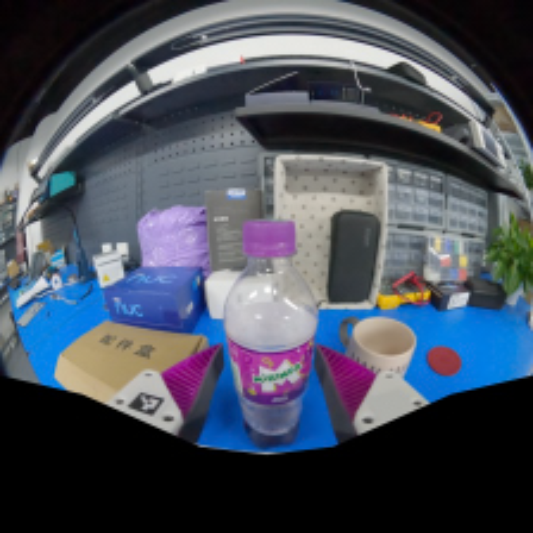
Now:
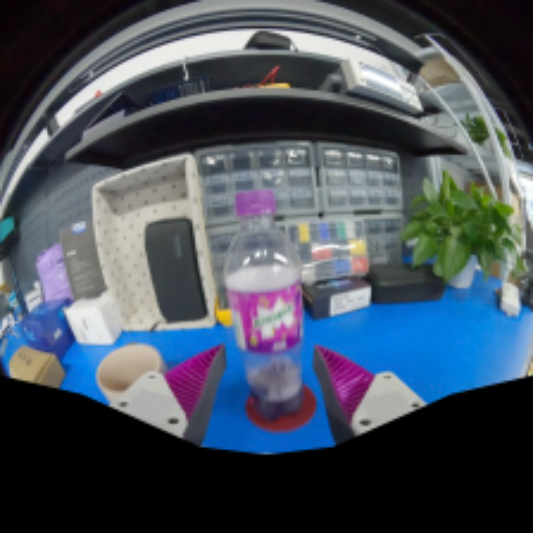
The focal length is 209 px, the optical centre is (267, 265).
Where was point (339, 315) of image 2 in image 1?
[451, 309]
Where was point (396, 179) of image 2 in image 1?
[484, 213]
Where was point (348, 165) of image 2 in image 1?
[461, 196]
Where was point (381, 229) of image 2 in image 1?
[473, 250]
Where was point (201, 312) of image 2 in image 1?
[363, 296]
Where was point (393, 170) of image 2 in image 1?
[483, 205]
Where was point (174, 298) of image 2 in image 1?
[348, 281]
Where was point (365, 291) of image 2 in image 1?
[466, 295]
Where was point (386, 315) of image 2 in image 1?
[475, 314]
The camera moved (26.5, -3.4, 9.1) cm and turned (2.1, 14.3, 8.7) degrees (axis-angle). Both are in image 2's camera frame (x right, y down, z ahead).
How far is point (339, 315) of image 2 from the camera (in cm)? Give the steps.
Match in image 1: (451, 309)
Lens distortion: too large to triangulate
Estimated depth: about 41.0 cm
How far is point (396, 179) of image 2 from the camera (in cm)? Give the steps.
Match in image 1: (484, 213)
Lens distortion: too large to triangulate
Estimated depth: about 47.8 cm
